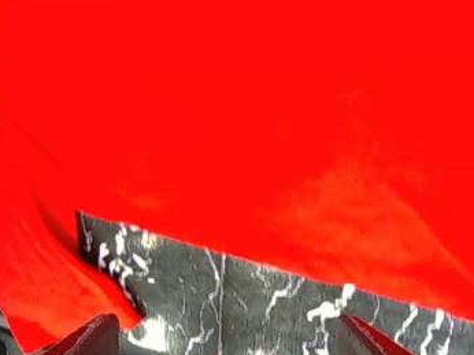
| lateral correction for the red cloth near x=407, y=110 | right |
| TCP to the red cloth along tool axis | 0.149 meters |
